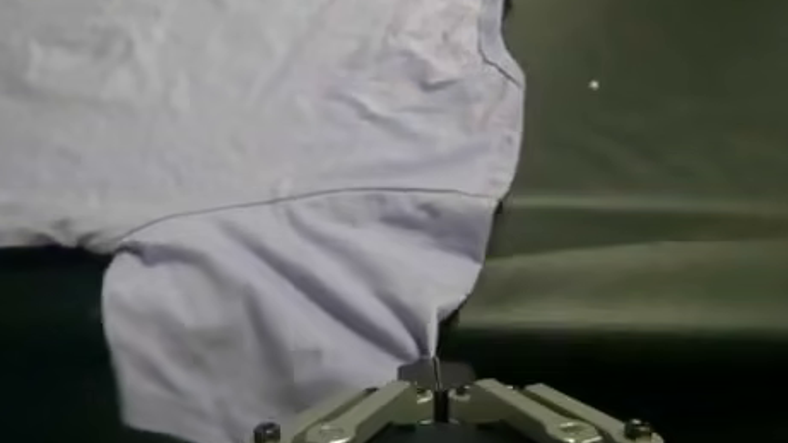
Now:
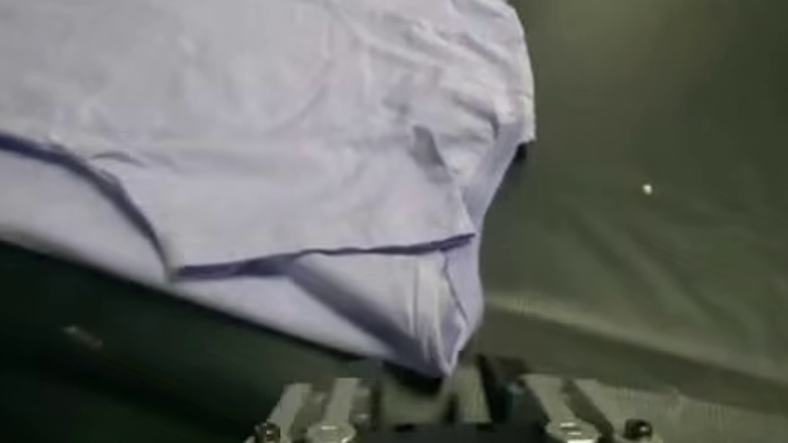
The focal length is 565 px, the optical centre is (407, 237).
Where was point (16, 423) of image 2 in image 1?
[65, 404]
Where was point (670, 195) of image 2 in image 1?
[616, 88]
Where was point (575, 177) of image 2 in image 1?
[525, 89]
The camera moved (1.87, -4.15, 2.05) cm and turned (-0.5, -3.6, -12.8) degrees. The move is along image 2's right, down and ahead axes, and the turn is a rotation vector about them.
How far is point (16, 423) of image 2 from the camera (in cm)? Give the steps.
In image 1: (65, 404)
Lens distortion: small
Corrected for the turn = (65, 404) rotated by (0.5, 3.6, 12.8) degrees = (86, 320)
Disparity in y = 320 - 423 = -103 px
Pixels from centre = 320 - 237 = 83 px
Depth = (focal length × move down - pixels from centre × move ahead) / disparity = (565 × (-4.15) - 83 × 2.05) / (-103) = (-2344.75 - 170.15) / (-103) = -2514.9 / (-103) = 24.4 cm
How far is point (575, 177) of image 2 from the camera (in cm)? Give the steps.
In image 1: (525, 89)
Lens distortion: small
Corrected for the turn = (525, 89) rotated by (0.5, 3.6, 12.8) degrees = (594, 116)
Disparity in y = 116 - 177 = -61 px
Pixels from centre = 116 - 237 = -121 px
Depth = (focal length × move down - pixels from centre × move ahead) / disparity = (565 × (-4.15) - (-121) × 2.05) / (-61) = (-2344.75 - (-248.05)) / (-61) = -2096.7 / (-61) = 34.4 cm
